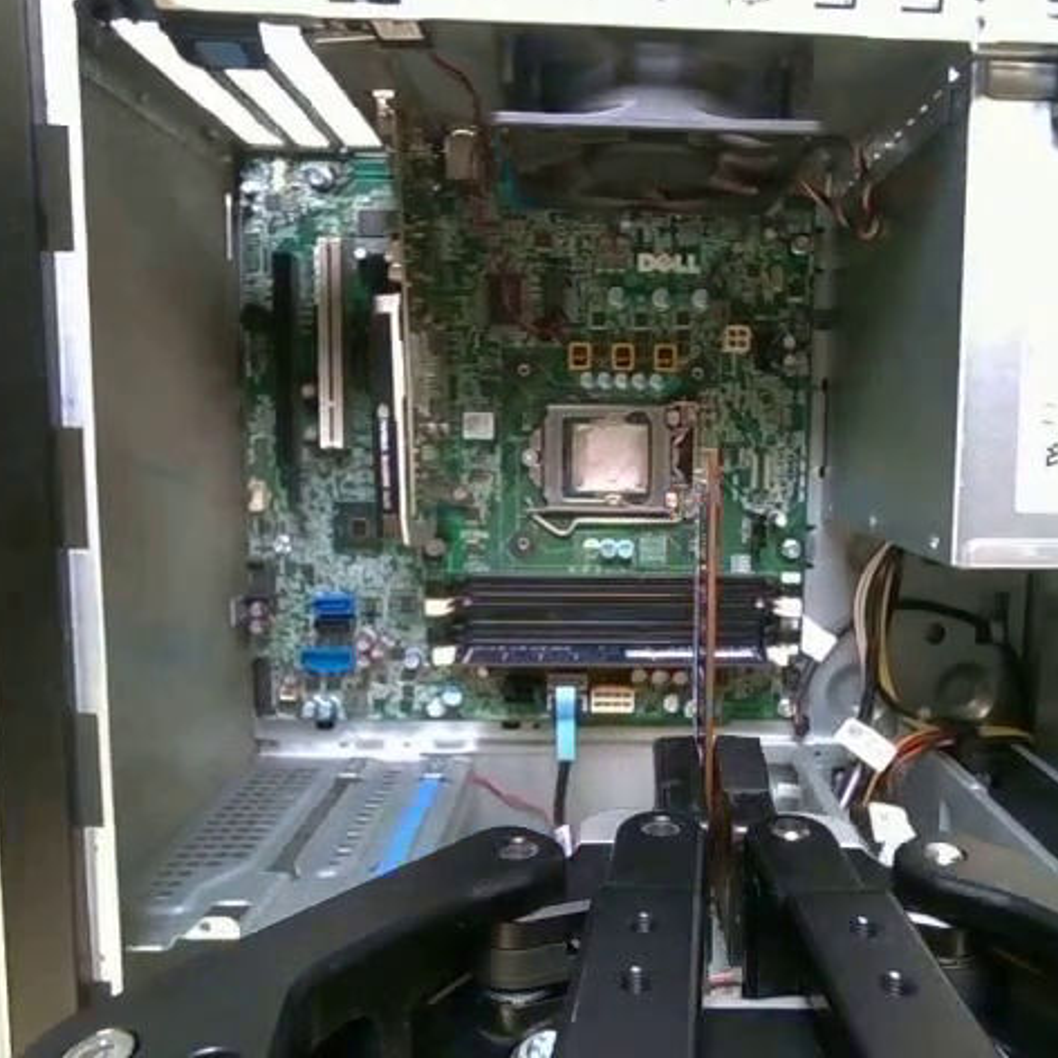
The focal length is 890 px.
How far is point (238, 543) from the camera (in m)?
0.376
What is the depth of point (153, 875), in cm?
29.3
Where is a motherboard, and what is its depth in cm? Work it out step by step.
Position in the image: (492, 384)
Edges: (247, 427), (807, 433)
Size in pixels = √((807 − 247)² + (433 − 427)²) = 560 px
Actual size ≈ 24.3 cm
Distance = focal length × actual size ÷ size in pixels = 890 × 24.3 ÷ 560 = 38.6 cm
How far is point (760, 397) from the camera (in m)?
0.389
